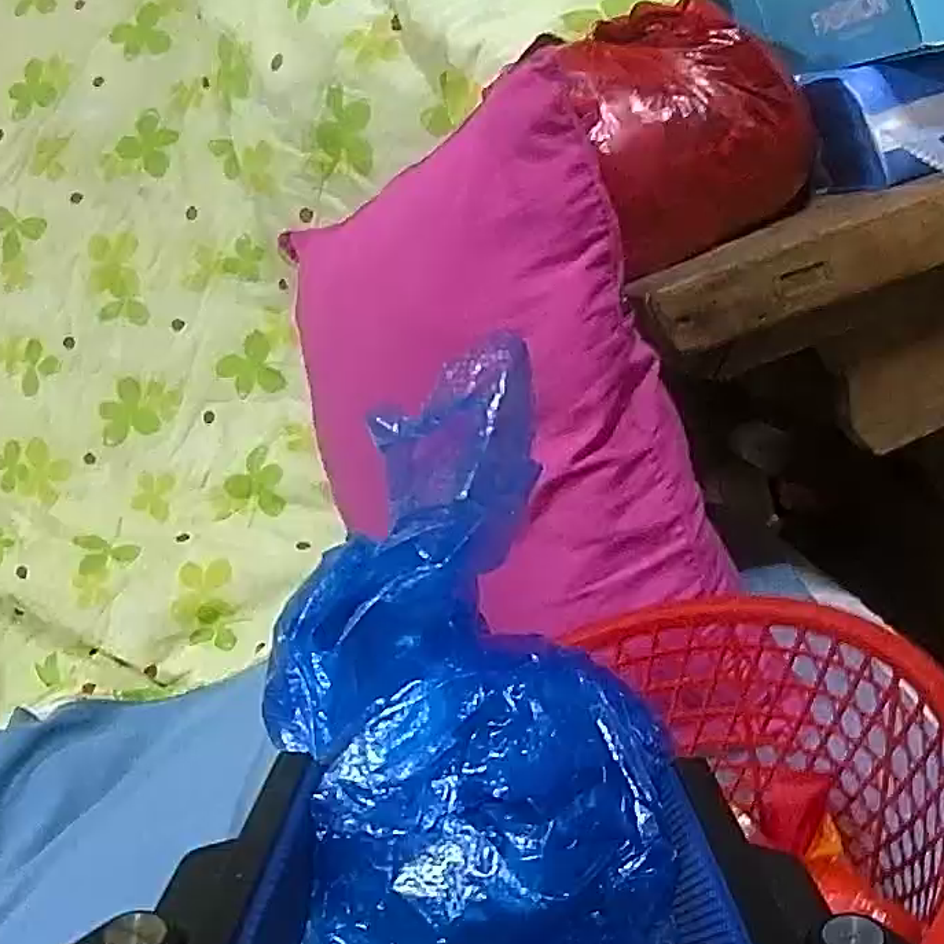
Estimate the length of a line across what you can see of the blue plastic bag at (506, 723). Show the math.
Physical size: about 5.0 cm
Opposite edges: (310, 755), (641, 702)
Size in the image = sqrt((641 - 310)^2 + (755 - 702)^2) = 335 px
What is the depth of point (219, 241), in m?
1.085
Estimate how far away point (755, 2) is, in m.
0.503
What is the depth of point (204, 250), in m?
1.090
